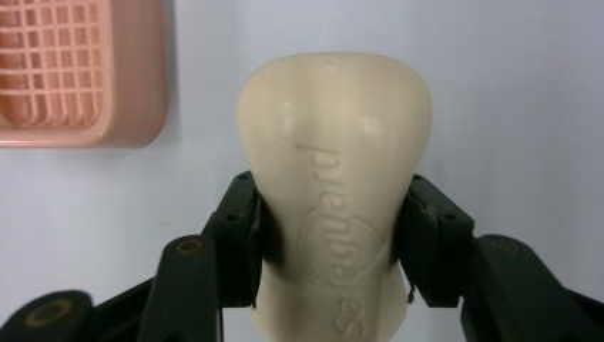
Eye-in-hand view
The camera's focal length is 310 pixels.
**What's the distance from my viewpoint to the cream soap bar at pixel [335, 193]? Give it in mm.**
approx. 77 mm

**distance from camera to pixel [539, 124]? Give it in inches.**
approx. 5.2 in

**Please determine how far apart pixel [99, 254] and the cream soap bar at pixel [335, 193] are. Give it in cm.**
approx. 16.8 cm

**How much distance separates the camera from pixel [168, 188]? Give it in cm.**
approx. 16.6 cm

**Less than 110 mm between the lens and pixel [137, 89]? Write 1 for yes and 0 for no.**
0

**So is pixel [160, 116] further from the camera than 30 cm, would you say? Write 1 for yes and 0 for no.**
0

